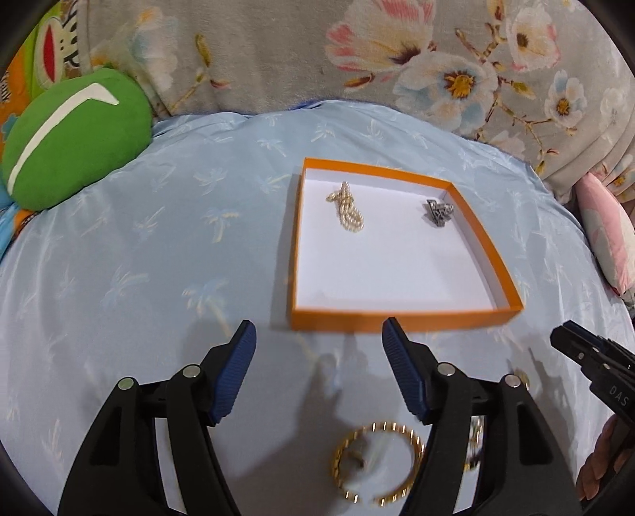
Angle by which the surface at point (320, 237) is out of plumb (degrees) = 89
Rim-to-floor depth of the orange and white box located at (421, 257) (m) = 0.029
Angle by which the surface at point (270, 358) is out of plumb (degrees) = 90
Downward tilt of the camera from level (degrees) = 48
